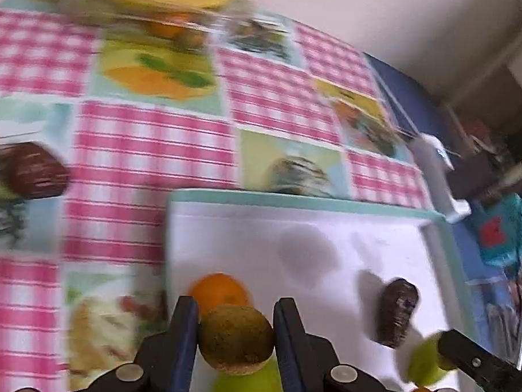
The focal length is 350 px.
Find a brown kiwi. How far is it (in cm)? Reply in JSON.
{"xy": [235, 334], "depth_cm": 10.6}
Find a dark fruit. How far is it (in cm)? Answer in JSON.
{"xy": [36, 170], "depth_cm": 17.8}
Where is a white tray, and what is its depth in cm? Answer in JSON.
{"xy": [317, 223], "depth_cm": 27.7}
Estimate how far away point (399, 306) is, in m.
0.240
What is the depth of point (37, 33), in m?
0.248
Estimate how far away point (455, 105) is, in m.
0.569
